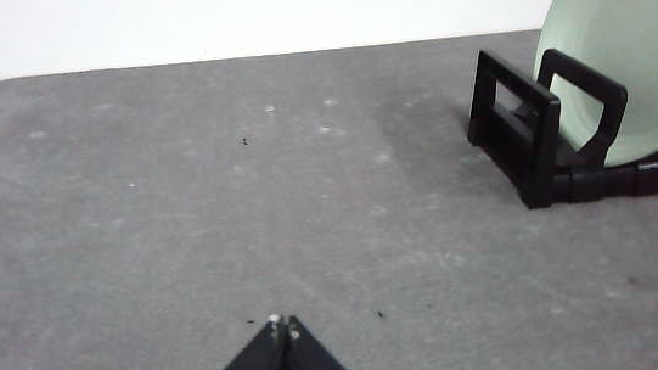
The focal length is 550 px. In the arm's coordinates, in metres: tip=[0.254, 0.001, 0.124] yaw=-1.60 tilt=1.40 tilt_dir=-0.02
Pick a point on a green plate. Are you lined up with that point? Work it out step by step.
Green plate: at (617, 46)
Going straight down, the gripper lands: below the image
Gap right in the image: about 0.256 m
Gap up in the image: about 0.340 m
Image right, in the arm's axes = (cos(yaw), sin(yaw)) = (cos(-1.60), sin(-1.60)) = (-0.029, -1.000)
Image up, in the arm's axes = (-sin(yaw), cos(yaw)) = (1.000, -0.029)
Move = gap right * image right + gap up * image up = 0.256 * (-0.029, -1.000) + 0.340 * (1.000, -0.029) = (0.333, -0.266) m
New position = tip + move = (0.254, 0.001) + (0.333, -0.266) = (0.587, -0.265) m
Length of the move = sqrt(0.333^2 + (-0.266)^2) = 0.426 m
Lined up (within 0.02 m)? 0.426 >= 0.02, so no
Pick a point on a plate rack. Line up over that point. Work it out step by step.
Plate rack: at (530, 143)
Going straight down, the gripper lands: below the image
Gap right in the image: about 0.168 m
Gap up in the image: about 0.264 m
Image right, in the arm's axes = (cos(yaw), sin(yaw)) = (cos(-1.60), sin(-1.60)) = (-0.029, -1.000)
Image up, in the arm's axes = (-sin(yaw), cos(yaw)) = (1.000, -0.029)
Move = gap right * image right + gap up * image up = 0.168 * (-0.029, -1.000) + 0.264 * (1.000, -0.029) = (0.259, -0.176) m
New position = tip + move = (0.254, 0.001) + (0.259, -0.176) = (0.513, -0.175) m
Length of the move = sqrt(0.259^2 + (-0.176)^2) = 0.313 m
Already lined up (within 0.02 m)? 0.313 >= 0.02, so no
